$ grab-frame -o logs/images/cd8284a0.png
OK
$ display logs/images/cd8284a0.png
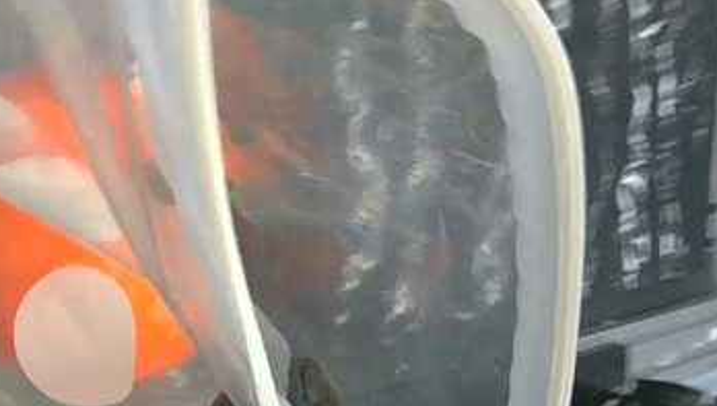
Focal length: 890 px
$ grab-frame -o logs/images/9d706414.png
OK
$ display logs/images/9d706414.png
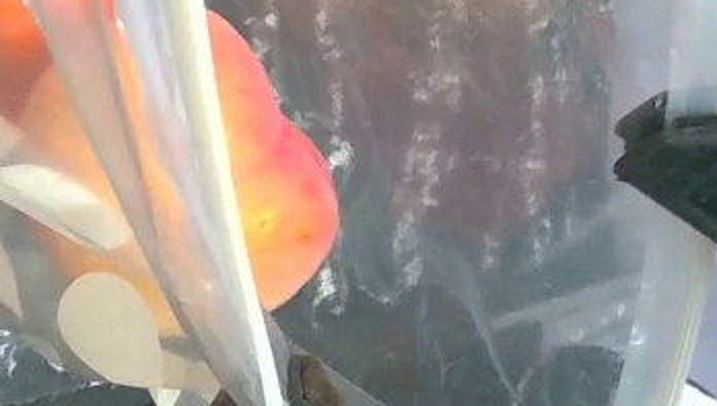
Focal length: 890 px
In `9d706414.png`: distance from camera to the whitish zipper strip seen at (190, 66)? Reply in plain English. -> 7.9 centimeters or so.
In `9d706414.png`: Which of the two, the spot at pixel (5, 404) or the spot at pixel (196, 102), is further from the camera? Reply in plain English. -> The farther one is the spot at pixel (5, 404).
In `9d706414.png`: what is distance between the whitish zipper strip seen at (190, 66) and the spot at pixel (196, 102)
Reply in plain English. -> Looks like 0.3 centimeters.
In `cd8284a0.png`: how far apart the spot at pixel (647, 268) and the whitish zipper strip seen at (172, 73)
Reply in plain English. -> ~65.8 centimeters
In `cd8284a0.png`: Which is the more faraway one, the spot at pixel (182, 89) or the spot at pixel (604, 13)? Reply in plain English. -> I think the spot at pixel (604, 13).
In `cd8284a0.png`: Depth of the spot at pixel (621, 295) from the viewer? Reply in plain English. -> I'd say 67.0 centimeters.
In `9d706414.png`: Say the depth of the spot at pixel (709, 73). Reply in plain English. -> 15.9 centimeters.
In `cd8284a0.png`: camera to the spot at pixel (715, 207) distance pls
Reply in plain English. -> It's about 74.9 centimeters away.
